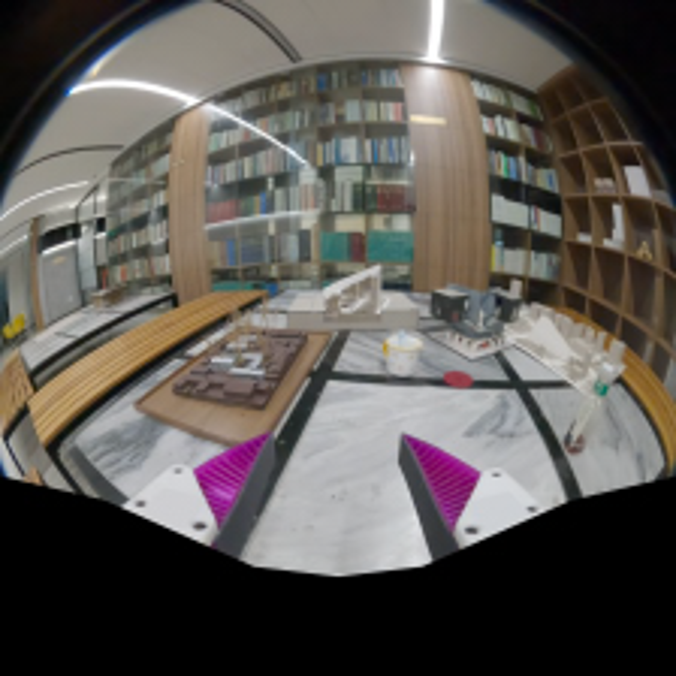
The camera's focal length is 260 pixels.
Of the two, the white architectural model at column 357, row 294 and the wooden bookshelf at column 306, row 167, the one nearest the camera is the white architectural model.
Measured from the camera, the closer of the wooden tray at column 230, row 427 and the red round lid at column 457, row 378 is the wooden tray.
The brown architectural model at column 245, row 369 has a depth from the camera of 0.69 meters.
